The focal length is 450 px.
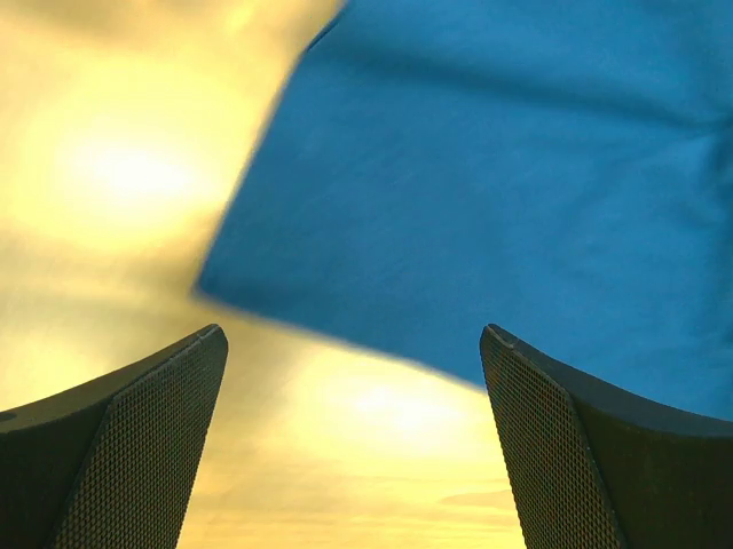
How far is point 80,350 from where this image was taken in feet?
0.596

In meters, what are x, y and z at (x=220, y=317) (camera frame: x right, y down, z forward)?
(-0.066, 0.017, 0.198)

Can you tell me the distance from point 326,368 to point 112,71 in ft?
0.507

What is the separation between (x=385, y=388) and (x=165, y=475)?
0.446ft

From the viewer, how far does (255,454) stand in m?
0.211

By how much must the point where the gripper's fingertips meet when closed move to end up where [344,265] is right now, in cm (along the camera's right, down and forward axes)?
(-0.6, -2.5, 6.5)

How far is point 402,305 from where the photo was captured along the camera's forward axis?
22.7 cm

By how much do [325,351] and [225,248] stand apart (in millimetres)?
67

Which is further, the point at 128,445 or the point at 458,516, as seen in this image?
the point at 458,516

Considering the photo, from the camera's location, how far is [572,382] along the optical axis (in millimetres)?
93

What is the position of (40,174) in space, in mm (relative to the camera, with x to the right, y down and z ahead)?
(-126, -40, 170)

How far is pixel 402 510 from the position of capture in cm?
24.3

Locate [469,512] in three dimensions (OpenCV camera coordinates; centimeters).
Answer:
(5.8, 13.5, 25.8)

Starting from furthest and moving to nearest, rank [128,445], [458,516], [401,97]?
1. [458,516]
2. [401,97]
3. [128,445]

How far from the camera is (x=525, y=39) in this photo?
0.740 feet

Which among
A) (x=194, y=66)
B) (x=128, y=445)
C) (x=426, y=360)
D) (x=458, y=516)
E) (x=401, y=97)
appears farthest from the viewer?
(x=458, y=516)

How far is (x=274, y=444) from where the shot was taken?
0.701 ft

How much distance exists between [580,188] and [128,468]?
25.2 centimetres

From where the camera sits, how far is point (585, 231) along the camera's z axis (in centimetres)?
26.0

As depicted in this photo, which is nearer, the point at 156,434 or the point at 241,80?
the point at 156,434

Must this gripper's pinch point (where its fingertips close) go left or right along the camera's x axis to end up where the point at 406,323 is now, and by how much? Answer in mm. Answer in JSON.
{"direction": "right", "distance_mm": 25}

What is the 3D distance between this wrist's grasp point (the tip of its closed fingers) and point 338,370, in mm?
75

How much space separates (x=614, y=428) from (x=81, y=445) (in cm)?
8.8

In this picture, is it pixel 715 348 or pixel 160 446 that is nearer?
pixel 160 446

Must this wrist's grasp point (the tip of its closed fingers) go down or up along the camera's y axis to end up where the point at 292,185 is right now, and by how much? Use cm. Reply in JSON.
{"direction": "up", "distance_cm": 6.1}

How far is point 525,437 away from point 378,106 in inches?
6.30

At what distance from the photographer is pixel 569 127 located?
24.5cm
